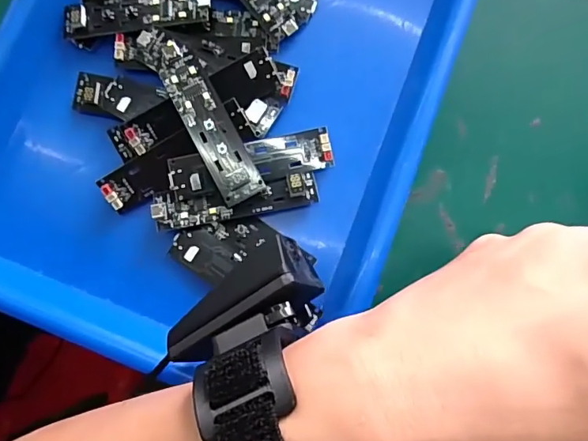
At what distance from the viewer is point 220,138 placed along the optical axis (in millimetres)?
255

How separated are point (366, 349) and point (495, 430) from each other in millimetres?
41

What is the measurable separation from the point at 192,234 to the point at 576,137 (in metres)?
0.226

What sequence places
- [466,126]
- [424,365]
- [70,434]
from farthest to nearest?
[466,126], [70,434], [424,365]

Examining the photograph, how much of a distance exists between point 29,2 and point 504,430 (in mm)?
312

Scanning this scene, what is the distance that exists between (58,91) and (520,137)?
27.5 cm

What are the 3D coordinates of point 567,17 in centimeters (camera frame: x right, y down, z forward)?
(16.3, -12.1, 28.8)

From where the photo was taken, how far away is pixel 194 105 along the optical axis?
10.01 inches

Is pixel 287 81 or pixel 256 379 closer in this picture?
pixel 256 379

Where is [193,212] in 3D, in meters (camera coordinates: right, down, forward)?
(-0.056, -0.004, 0.262)

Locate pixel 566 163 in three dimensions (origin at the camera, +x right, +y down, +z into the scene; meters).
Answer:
(0.155, -0.032, 0.277)

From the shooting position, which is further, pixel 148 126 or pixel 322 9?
pixel 322 9

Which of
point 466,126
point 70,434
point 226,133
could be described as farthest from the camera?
point 466,126

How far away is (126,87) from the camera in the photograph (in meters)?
0.272

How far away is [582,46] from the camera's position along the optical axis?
286 mm

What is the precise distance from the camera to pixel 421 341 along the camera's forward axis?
15.2 centimetres

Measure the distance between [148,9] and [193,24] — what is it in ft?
0.090

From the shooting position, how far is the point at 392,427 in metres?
0.141

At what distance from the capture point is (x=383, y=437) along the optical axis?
0.140 metres

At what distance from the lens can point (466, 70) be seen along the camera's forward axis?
28.6 cm

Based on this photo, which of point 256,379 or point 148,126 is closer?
point 256,379

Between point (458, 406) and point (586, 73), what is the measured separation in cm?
23.6

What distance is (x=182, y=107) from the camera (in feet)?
0.833
